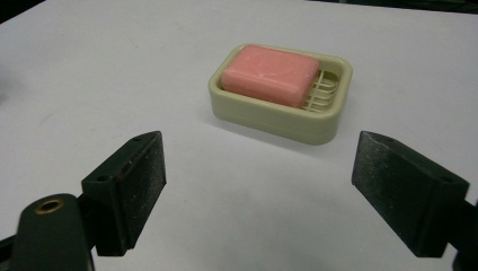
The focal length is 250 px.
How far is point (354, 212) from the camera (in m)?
0.17
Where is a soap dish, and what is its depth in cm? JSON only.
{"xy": [306, 124], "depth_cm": 19.9}
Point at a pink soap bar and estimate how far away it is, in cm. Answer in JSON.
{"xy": [267, 75], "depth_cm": 21.1}
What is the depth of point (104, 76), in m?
0.32
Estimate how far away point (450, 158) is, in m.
0.19
